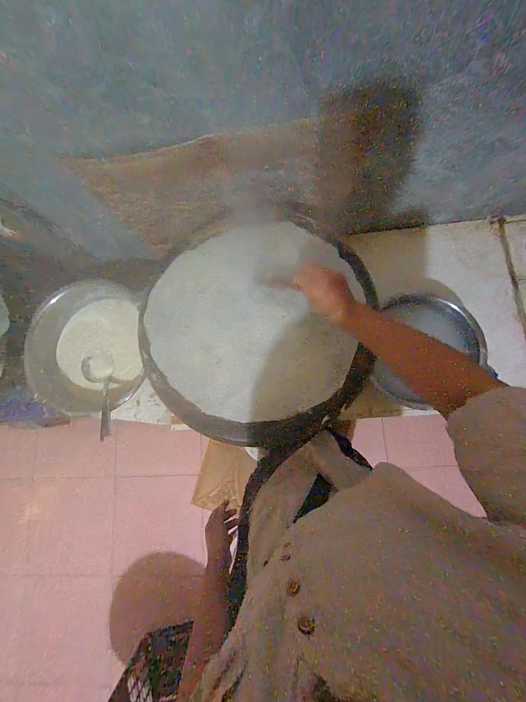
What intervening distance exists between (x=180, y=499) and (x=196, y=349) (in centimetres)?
87.8

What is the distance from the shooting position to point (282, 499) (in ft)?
1.489

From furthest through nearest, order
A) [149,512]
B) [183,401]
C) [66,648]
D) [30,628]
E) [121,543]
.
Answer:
[149,512]
[121,543]
[66,648]
[30,628]
[183,401]

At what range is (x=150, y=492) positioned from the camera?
3.244 ft

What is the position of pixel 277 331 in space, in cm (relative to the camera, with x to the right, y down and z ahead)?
(3.2, -4.1, 52.6)

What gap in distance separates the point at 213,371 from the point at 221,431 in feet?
0.415

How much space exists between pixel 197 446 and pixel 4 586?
27.13 inches

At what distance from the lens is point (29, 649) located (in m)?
0.566

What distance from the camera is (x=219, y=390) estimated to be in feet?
1.730

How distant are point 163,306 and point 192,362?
145 mm

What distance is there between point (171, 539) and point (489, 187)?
5.257 ft

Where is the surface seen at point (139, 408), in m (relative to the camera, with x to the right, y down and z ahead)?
(-0.409, 0.190, 0.809)

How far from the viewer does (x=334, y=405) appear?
1.631ft

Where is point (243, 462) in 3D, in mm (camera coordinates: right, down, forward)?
(-100, 562, 1233)

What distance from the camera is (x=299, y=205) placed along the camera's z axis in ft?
1.851

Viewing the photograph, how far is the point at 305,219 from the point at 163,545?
1.283 metres

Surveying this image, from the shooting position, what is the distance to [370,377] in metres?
0.501

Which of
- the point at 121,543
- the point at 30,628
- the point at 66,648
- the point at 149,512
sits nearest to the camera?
the point at 30,628

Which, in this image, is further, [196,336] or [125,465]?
[125,465]

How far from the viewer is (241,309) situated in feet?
1.774

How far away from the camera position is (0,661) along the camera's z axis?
0.522m

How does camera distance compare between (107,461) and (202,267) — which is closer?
(202,267)

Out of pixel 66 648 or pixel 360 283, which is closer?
pixel 360 283
